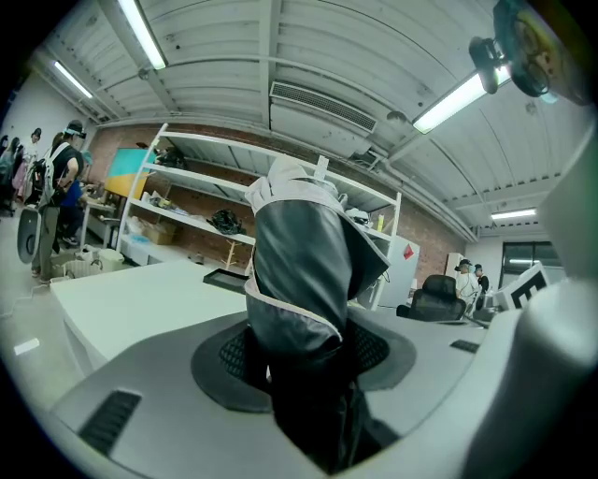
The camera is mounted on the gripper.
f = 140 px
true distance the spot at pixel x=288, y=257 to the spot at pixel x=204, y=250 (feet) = 7
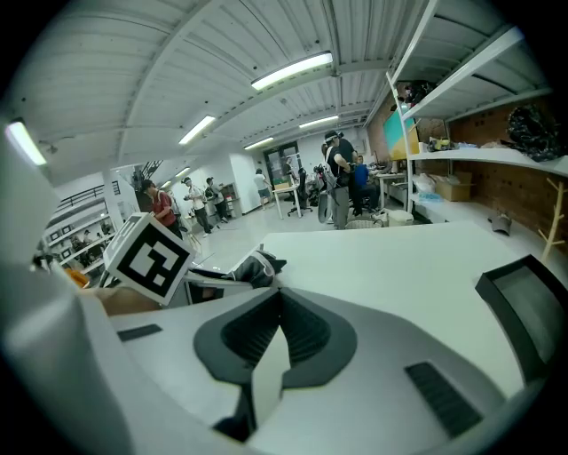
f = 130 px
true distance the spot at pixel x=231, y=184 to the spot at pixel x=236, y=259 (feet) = 11
